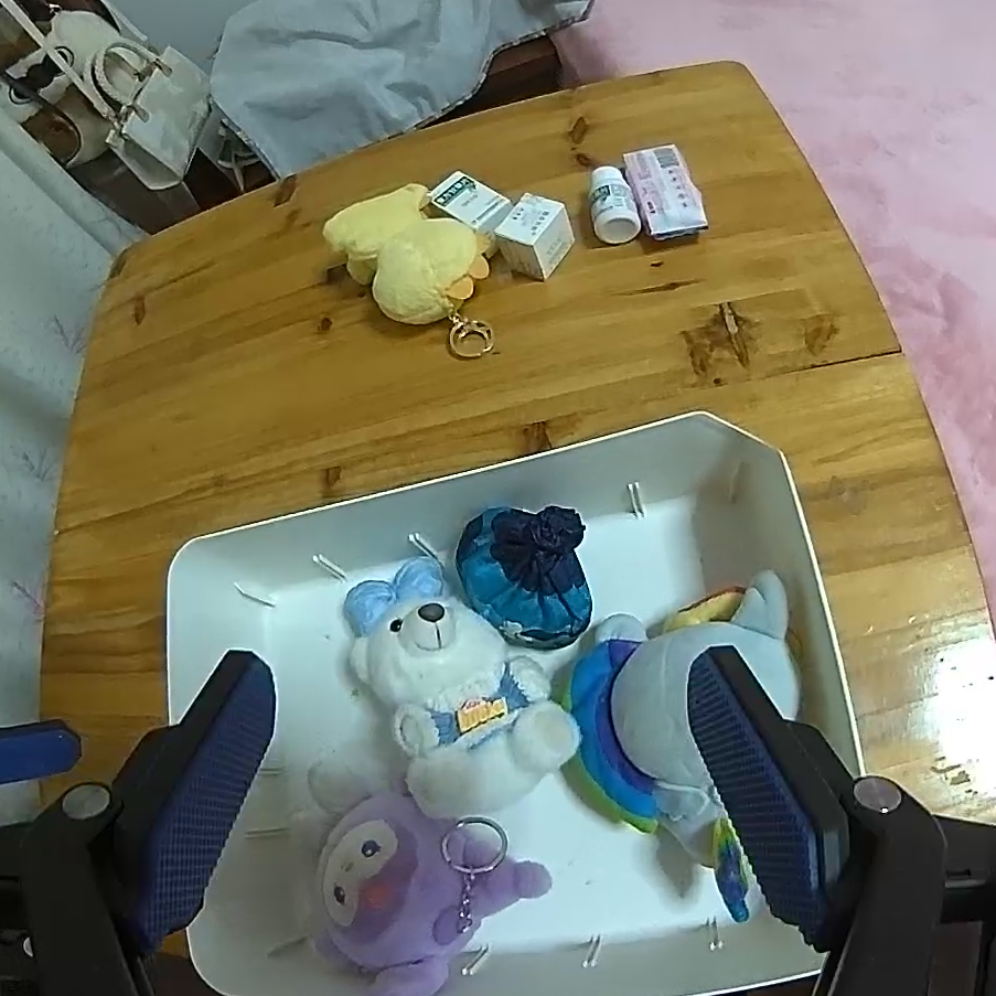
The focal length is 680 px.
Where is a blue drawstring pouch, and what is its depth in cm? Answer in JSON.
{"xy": [518, 568], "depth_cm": 32.3}
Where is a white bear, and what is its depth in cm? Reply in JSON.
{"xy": [482, 728], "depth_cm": 29.4}
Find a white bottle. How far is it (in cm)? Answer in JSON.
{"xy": [611, 200], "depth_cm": 42.0}
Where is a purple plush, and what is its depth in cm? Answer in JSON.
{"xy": [384, 882], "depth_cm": 26.0}
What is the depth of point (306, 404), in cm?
46.5
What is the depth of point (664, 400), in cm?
38.9
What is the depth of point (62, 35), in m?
0.69
